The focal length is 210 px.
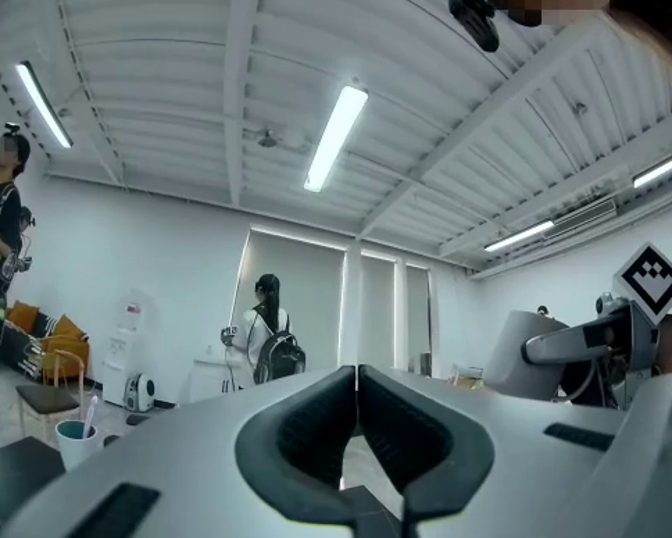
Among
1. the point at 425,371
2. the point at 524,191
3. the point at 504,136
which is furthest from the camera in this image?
the point at 425,371

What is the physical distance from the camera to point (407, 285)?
400.3 cm

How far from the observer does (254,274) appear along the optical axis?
320.4 centimetres

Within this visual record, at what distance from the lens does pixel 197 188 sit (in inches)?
112.37

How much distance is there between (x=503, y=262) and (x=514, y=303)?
3.171 ft

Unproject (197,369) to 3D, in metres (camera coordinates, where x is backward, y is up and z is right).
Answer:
(-2.010, -1.096, -1.537)

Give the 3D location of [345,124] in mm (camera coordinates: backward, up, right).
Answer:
(-1461, 1142, 52)

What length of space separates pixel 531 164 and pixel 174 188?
496.8 centimetres

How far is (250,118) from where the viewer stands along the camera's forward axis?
72.00 inches

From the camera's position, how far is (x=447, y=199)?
2.423 metres

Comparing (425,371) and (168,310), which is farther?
(425,371)

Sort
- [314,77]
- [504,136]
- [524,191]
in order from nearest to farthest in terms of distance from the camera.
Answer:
1. [314,77]
2. [504,136]
3. [524,191]

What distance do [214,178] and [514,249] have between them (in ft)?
18.844

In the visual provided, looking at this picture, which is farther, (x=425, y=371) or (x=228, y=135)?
(x=425, y=371)

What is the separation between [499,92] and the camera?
3.778 ft

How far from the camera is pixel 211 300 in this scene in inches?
110.89

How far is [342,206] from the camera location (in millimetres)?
3219

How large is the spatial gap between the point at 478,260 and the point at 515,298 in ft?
4.020

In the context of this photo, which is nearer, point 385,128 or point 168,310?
point 385,128

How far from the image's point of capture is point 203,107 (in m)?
1.677

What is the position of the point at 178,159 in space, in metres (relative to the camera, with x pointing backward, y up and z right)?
(-2.350, 1.471, -2.184)

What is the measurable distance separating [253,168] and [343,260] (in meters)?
2.106

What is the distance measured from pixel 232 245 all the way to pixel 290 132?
206.0 cm
